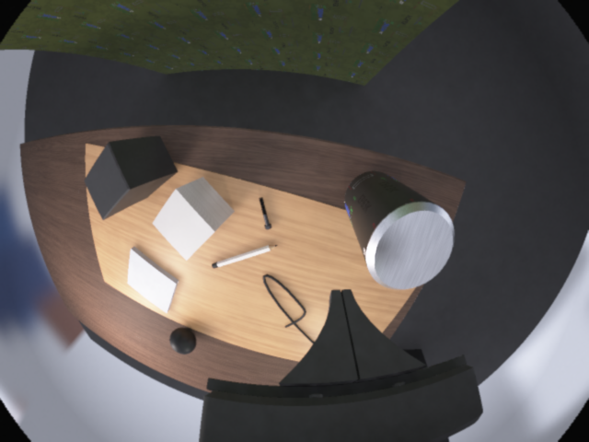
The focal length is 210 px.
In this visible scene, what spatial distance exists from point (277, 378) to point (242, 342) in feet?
0.537

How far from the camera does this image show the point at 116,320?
0.425 m

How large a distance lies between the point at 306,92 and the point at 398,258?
1.113 m

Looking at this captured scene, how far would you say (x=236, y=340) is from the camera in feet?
1.167

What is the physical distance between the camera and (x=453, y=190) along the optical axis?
217 mm

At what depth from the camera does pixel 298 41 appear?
560mm

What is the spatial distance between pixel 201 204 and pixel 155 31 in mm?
756

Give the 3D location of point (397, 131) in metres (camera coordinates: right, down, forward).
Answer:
(0.565, -0.494, 1.012)

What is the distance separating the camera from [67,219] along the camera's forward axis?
30.6 centimetres

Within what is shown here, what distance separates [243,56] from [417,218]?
3.374ft

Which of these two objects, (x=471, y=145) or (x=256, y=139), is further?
(x=471, y=145)

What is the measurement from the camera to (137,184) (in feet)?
0.556

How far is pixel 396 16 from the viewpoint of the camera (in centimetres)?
28.5

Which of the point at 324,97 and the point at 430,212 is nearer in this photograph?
the point at 430,212

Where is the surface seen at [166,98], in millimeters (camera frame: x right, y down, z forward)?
(-818, -783, 1031)

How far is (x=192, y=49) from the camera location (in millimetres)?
626

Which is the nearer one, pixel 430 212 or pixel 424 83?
pixel 430 212

